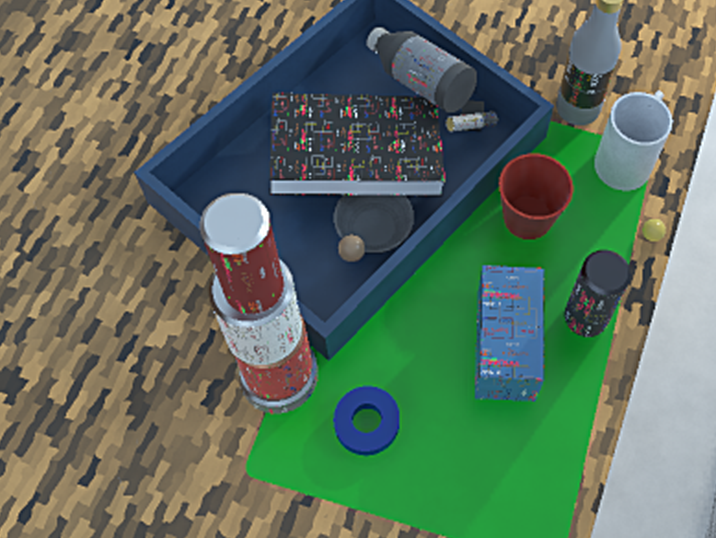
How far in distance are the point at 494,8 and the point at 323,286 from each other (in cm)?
47.1

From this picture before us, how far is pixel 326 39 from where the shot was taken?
1290 mm

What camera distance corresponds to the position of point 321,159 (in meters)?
1.176

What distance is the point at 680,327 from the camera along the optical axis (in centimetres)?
197.5

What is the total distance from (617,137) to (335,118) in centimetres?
33.7

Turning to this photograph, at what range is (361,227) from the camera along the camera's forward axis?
122.2cm

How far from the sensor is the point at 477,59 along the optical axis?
123.6cm

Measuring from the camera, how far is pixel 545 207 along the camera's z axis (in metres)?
1.228

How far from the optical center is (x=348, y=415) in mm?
1118

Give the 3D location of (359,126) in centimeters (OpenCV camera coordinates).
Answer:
(0.2, -17.1, 120.8)

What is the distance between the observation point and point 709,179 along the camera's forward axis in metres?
2.108

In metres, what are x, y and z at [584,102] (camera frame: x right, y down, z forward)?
(0.282, -0.208, 1.230)

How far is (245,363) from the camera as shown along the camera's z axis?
3.339 feet

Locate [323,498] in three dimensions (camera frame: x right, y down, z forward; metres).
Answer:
(-0.035, 0.240, 1.102)
